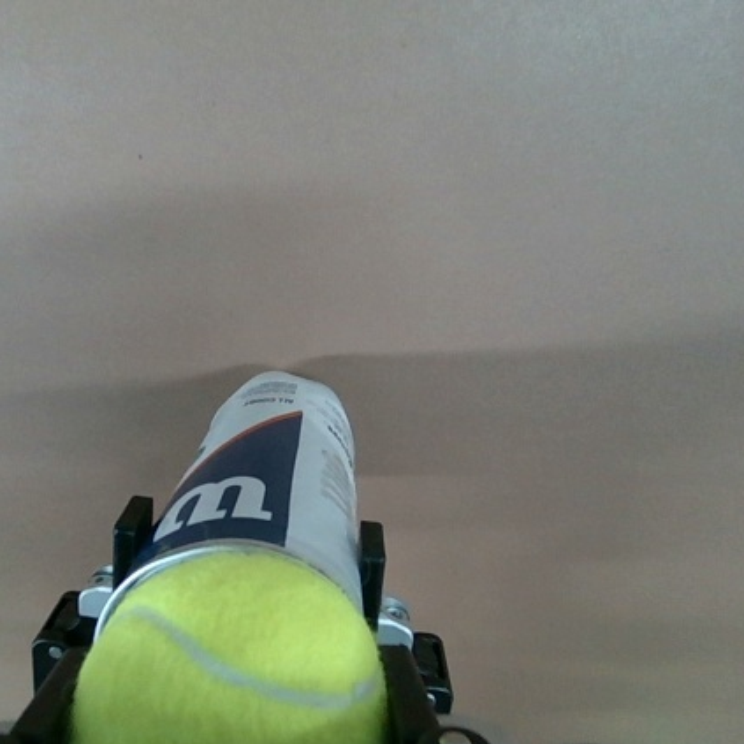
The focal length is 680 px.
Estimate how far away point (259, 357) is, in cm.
38.7
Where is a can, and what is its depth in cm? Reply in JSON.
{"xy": [268, 484], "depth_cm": 17.8}
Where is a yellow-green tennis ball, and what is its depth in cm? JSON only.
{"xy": [229, 720], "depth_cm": 11.1}
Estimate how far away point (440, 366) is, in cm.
37.3
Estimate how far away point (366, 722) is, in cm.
12.0
